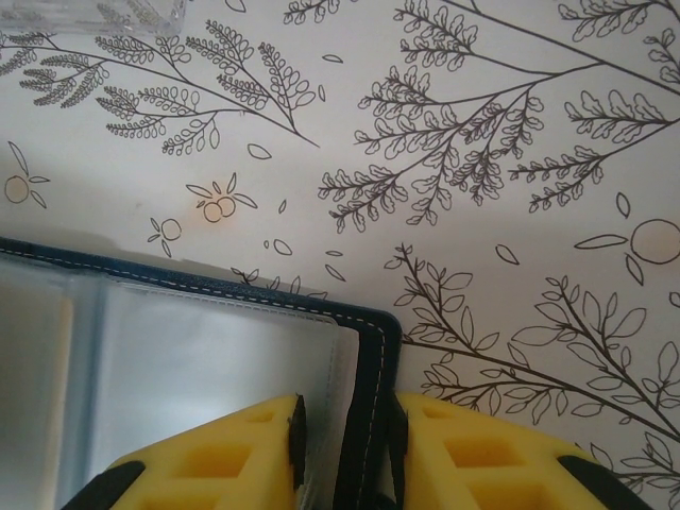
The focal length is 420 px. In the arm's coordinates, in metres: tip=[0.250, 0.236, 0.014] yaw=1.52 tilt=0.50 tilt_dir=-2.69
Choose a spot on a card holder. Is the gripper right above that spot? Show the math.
Card holder: at (368, 351)
Spot straight below the gripper: (348, 412)
Offset right in the image ≈ 0.005 m
Offset up in the image ≈ 0.014 m
Image right, in the arm's axes = (cos(yaw), sin(yaw)) = (cos(1.52), sin(1.52)) = (0.051, 0.999)
Image up, in the arm's axes = (-sin(yaw), cos(yaw)) = (-0.999, 0.051)
Move = offset right × image right + offset up × image up = 0.005 × (0.051, 0.999) + 0.014 × (-0.999, 0.051) = (-0.014, 0.006) m
New position = tip + move = (0.250, 0.236) + (-0.014, 0.006) = (0.236, 0.242) m
Length of the move = √((-0.014)² + 0.006²) = 0.015 m
Lined up (within 0.02 m)? 0.015 < 0.02, so yes
